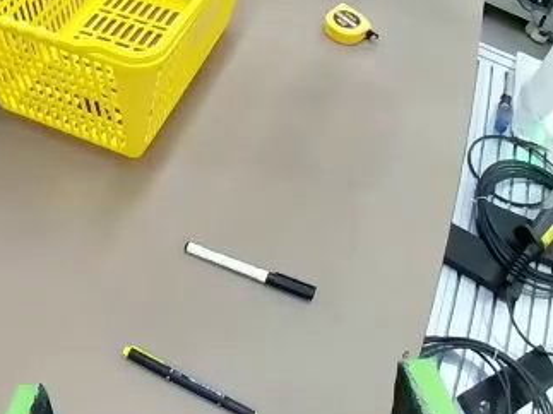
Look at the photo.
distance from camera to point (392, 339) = 23.7 inches
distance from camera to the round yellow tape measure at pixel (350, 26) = 33.1 inches
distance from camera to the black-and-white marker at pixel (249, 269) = 24.1 inches
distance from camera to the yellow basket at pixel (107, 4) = 31.8 inches
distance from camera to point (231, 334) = 22.6 inches
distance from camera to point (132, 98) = 21.8 inches
